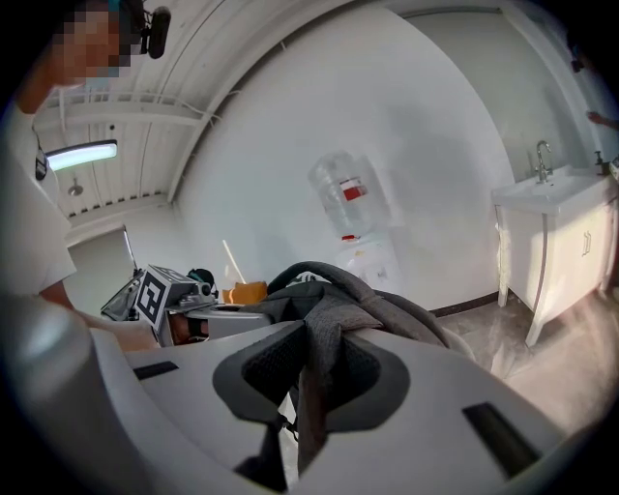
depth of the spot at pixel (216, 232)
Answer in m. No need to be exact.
1.79 metres
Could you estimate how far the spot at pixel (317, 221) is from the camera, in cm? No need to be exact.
109 centimetres
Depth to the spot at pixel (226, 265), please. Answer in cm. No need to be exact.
190 centimetres
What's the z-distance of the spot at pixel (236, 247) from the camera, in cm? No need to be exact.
166 centimetres
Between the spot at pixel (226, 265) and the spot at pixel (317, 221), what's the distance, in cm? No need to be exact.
156 centimetres
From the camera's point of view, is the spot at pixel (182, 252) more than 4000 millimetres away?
nope
